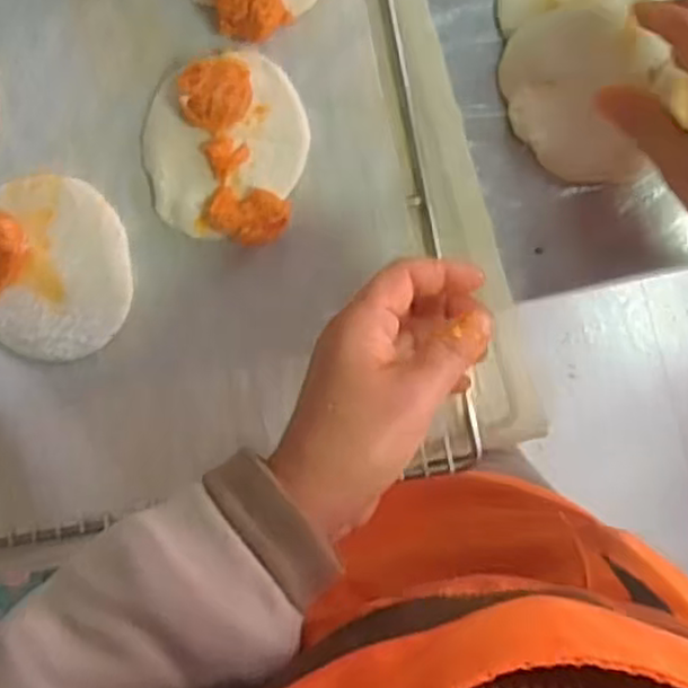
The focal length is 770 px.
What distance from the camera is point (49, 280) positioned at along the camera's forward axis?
42.3 cm

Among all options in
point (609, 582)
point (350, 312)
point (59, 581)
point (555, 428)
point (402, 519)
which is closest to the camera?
point (59, 581)

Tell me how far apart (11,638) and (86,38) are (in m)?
0.300

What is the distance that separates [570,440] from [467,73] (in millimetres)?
920

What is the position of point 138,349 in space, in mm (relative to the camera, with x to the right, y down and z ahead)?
(-115, 1, 431)

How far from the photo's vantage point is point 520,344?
120.5 cm

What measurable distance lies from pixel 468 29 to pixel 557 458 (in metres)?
0.937

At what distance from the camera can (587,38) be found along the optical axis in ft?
1.355

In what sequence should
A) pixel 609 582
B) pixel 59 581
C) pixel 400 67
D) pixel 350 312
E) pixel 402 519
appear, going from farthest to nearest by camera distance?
1. pixel 402 519
2. pixel 609 582
3. pixel 400 67
4. pixel 350 312
5. pixel 59 581

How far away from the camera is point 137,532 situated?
0.955 feet

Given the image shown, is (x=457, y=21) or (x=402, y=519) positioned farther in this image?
(x=402, y=519)

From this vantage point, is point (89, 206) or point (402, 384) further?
point (89, 206)

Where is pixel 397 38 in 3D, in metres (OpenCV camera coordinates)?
(0.030, -0.171, 0.410)

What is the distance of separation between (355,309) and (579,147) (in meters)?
0.180

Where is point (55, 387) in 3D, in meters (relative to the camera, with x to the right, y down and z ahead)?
(-0.162, 0.022, 0.436)

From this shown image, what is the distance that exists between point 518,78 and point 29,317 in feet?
0.998

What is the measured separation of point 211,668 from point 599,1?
1.225 ft

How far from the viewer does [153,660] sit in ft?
0.925

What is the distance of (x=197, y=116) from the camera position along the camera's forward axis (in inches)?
15.66

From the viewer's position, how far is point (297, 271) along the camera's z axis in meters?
0.420

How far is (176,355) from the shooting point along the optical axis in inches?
16.91

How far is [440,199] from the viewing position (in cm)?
42.5

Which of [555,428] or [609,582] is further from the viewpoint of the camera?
[555,428]
